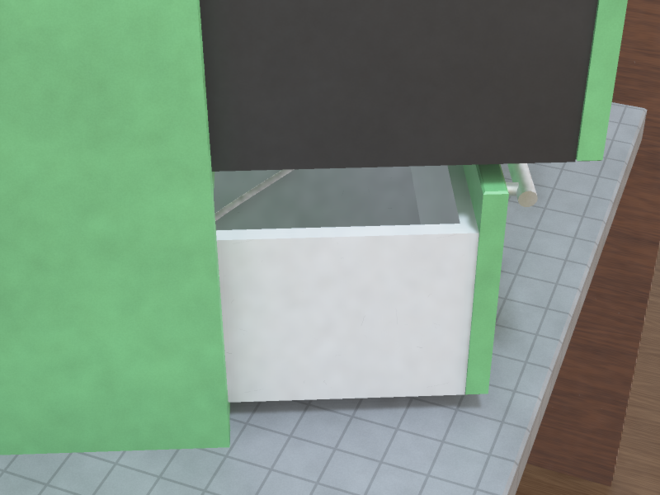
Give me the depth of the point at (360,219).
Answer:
~77.1 cm.
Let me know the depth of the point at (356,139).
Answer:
~55.0 cm.
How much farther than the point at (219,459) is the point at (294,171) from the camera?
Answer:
~18.7 cm.
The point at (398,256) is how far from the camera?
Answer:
~59.1 cm.
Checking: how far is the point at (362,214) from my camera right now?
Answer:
~77.5 cm.
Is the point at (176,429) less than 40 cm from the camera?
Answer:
No.
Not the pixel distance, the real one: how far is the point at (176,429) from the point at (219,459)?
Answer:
~2.7 cm.
